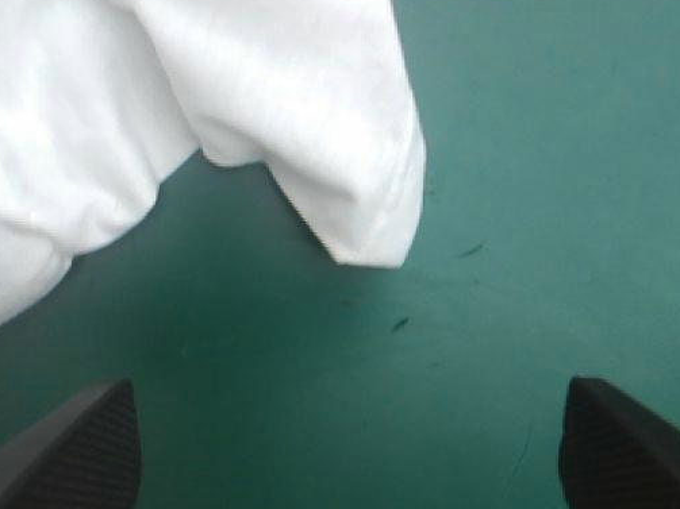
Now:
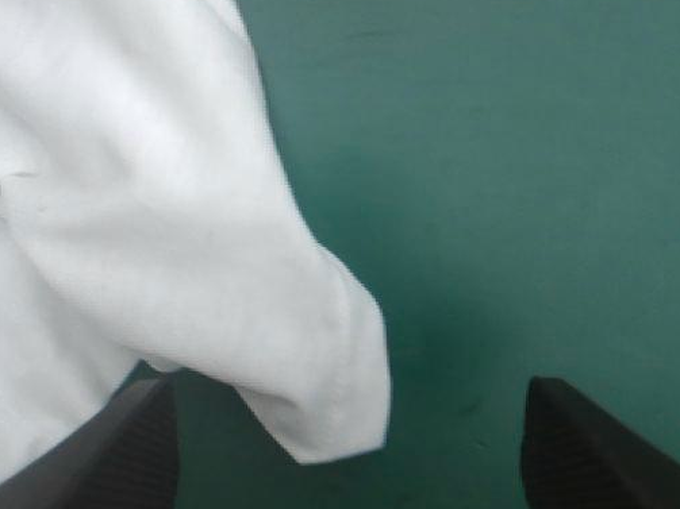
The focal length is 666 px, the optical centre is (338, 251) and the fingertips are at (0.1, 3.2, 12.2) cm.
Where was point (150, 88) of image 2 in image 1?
out of view
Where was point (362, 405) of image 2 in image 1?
[400, 218]
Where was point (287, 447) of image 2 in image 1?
[330, 243]
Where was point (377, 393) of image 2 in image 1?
[413, 211]
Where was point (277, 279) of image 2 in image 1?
[364, 79]
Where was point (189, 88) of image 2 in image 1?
out of view
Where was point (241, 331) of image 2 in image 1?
[323, 121]
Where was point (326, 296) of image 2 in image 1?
[399, 108]
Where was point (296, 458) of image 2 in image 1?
[335, 256]
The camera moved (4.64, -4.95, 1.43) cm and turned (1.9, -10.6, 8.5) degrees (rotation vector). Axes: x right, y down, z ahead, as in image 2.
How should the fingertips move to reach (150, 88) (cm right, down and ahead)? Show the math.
Same point in image 1: out of view, so can't triangulate
Depth ≈ 17.4 cm
Right of the camera = (x - centre x) × depth / focal length = (150 - 338) × 17.4 / 666 = -4.9 cm
Down from the camera = (y - centre y) × depth / focal length = (88 - 251) × 17.4 / 666 = -4.3 cm
Offset = (right, down, depth) - fingertips = (-4.9, -4.3, 17.4) - (0.1, 3.2, 12.2) = (-5.0, -7.5, 5.2) cm
If I closed now, would that point be between the fingertips? no
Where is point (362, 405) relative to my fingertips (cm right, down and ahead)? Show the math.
Same point in image 1: (400, 218)
Lens distortion: small
With the camera's turn undone = (400, 218) rotated by (-1.9, 10.6, -8.5) degrees = (523, 221)
Disparity in y = 221 - 405 = -184 px
Pixels from centre = 221 - 251 = -30 px
Depth = (focal length × move down - pixels from centre × move ahead) / disparity = (666 × (-4.95) - (-30) × 1.43) / (-184) = (-3296.7 - (-42.9)) / (-184) = -3253.8 / (-184) = 17.7 cm
Right of the camera = (x - centre x) × depth / focal length = (362 - 338) × 17.7 / 666 = 0.6 cm
Down from the camera = (y - centre y) × depth / focal length = (405 - 251) × 17.7 / 666 = 4.1 cm
Offset = (right, down, depth) - fingertips = (0.6, 4.1, 17.7) - (0.1, 3.2, 12.2) = (0.5, 0.9, 5.5) cm
If I closed now, would that point be between the fingertips? no
